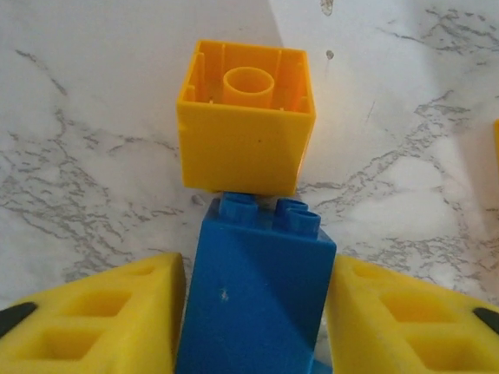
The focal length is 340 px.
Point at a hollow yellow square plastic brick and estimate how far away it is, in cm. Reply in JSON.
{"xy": [246, 118], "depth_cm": 7.7}
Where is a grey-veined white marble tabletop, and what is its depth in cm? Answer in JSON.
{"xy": [78, 36], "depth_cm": 10.4}
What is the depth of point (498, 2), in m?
0.107
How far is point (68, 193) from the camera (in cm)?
10.6
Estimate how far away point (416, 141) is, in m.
0.109
